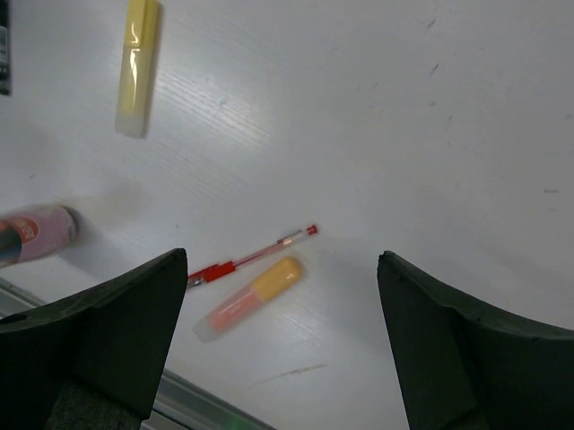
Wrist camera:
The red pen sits 19.5cm from the gripper's fingertips.
